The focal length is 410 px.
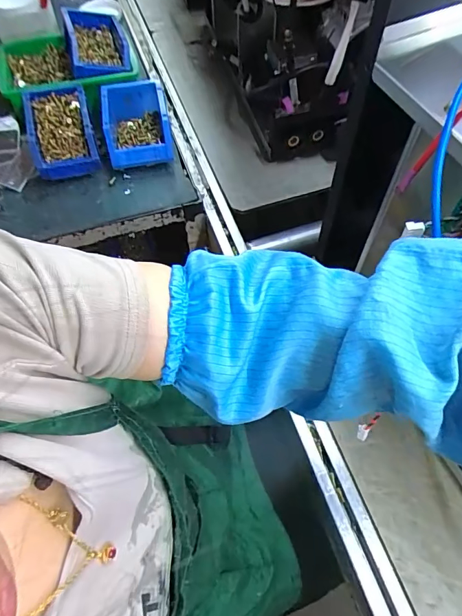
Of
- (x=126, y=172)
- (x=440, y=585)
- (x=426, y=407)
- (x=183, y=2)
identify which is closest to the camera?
(x=426, y=407)

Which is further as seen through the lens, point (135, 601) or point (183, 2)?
point (183, 2)

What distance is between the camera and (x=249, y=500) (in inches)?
24.46

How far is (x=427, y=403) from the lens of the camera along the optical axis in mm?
208

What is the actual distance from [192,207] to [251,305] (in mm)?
464

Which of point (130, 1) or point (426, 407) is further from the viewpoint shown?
point (130, 1)

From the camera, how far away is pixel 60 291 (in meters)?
0.23

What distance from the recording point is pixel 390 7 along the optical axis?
0.33 metres

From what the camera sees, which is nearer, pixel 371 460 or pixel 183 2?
pixel 371 460

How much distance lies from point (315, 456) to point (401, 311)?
0.35 m

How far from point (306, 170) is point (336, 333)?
574 millimetres

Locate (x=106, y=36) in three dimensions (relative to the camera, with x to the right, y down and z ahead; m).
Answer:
(-0.232, -0.508, 0.771)

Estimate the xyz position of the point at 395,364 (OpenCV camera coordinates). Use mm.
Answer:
(85, 29, 212)

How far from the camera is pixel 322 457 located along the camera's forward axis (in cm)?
51.8

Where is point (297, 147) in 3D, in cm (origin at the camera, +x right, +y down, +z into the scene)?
(11.8, -28.6, 73.5)

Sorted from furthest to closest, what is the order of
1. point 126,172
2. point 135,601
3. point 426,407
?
point 126,172, point 135,601, point 426,407

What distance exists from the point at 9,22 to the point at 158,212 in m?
0.48

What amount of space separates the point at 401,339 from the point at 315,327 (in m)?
0.05

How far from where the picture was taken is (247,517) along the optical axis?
597mm

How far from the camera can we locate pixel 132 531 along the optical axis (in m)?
0.27

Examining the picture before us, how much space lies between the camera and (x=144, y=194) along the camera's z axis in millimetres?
700

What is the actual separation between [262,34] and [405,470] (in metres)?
0.77

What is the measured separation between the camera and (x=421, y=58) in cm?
36.5
